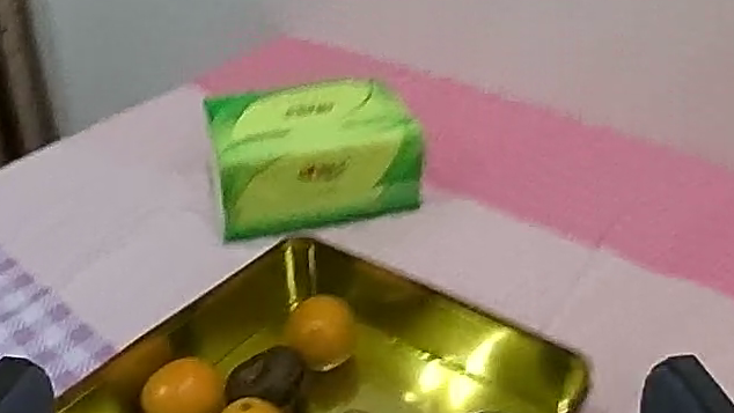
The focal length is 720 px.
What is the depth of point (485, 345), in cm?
32.9
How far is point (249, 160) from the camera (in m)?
0.429
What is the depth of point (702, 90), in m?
0.493
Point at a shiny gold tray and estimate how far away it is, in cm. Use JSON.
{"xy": [540, 391], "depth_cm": 31.5}
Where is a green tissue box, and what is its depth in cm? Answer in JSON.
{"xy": [316, 156], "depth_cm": 43.9}
